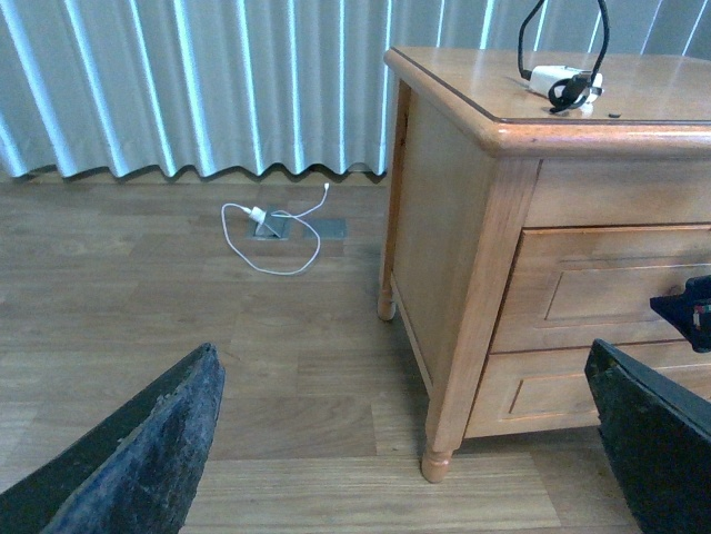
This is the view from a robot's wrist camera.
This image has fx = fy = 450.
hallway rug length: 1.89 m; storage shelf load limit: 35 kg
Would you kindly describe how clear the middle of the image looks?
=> The middle of the image looks reasonably clear, with details easy to make out.
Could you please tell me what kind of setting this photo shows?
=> An indoor room
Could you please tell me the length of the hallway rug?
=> The hallway rug is 1.89 m long.
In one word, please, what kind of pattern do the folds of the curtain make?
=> Stripes
The charger located at (563, 85) — depth (mm)? Number only.
=> 345
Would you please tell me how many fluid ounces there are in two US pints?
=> There are 32 US fluid ounces in two US pints.
In terms of distance to the camera, which is greater: point (363, 43) or the nightstand located at (444, 223)?
=> point (363, 43)
